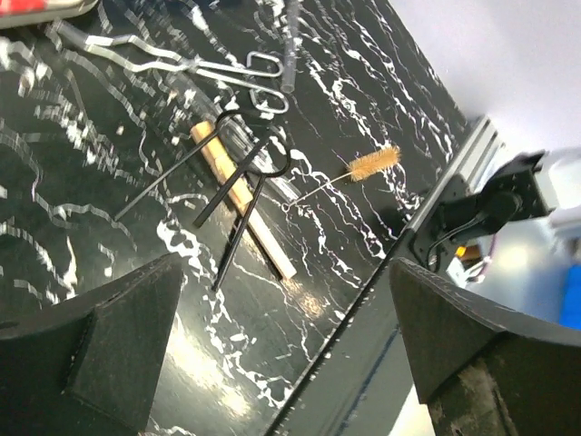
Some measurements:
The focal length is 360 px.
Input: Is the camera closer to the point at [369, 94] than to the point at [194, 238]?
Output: No.
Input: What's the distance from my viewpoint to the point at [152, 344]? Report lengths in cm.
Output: 11.7
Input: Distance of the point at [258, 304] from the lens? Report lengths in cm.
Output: 34.4
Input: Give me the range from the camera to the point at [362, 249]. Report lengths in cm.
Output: 43.7
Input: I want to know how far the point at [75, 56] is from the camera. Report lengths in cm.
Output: 30.8
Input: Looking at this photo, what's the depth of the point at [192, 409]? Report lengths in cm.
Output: 28.9
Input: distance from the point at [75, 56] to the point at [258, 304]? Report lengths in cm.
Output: 27.8
